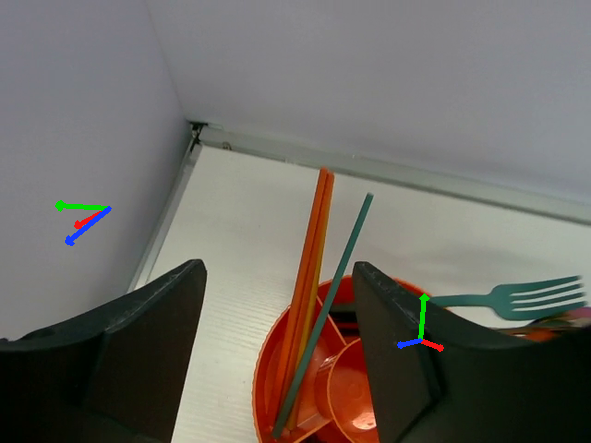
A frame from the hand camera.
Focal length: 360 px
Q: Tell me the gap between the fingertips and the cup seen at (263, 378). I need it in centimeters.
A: 10.9 cm
